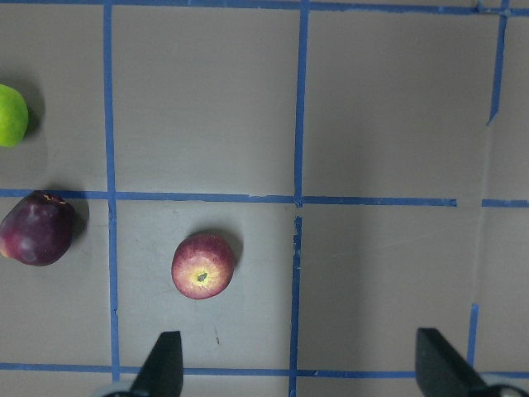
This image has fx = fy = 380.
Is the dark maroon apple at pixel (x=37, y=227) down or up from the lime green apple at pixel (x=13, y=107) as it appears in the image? down
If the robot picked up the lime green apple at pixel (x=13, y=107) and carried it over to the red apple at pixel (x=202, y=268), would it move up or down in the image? down
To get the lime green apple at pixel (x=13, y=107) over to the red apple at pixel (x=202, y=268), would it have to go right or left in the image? right
